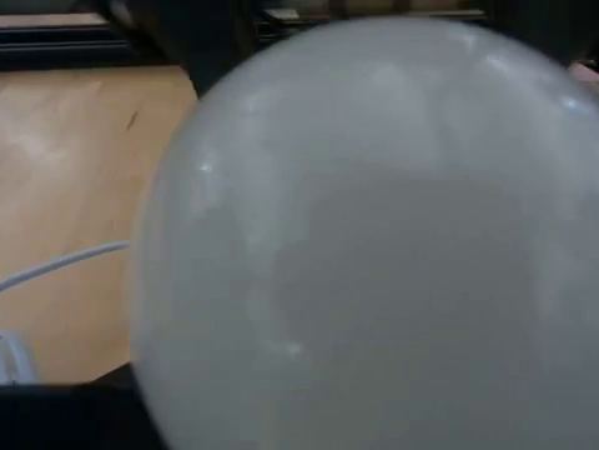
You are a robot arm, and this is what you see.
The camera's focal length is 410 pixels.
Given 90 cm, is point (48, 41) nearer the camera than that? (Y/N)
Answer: Y
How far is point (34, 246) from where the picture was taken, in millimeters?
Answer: approx. 251 mm
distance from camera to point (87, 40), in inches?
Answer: approx. 17.3 in
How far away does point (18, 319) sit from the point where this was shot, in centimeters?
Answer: approx. 21.3 cm
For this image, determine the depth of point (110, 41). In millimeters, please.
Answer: approx. 435 mm
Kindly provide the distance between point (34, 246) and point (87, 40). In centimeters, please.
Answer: approx. 28.5 cm
